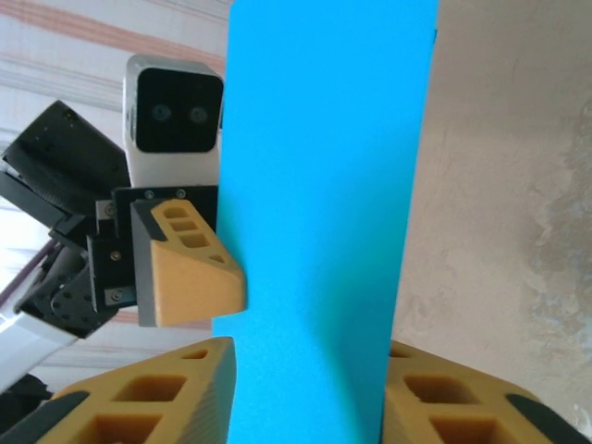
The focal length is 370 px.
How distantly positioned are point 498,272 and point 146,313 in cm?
23.2

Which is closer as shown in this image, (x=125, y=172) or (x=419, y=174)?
(x=125, y=172)

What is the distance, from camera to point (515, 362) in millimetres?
234

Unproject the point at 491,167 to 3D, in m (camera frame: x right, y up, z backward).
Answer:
(0.151, 0.040, -0.277)

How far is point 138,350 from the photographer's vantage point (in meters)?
0.749

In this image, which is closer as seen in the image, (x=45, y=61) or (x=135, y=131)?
(x=135, y=131)

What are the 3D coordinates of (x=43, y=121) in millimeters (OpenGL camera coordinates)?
(-147, 58, -212)

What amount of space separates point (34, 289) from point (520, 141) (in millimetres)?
372

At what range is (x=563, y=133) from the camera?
0.227m

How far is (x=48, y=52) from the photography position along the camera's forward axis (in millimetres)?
589

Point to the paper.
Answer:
[319,185]

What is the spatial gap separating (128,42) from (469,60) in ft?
1.798

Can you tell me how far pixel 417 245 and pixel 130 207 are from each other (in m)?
0.270

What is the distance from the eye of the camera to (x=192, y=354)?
80 mm

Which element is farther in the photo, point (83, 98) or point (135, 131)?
point (83, 98)

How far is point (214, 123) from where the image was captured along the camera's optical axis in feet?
0.621

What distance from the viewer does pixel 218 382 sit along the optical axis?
75 millimetres

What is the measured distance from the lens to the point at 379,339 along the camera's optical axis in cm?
6.7
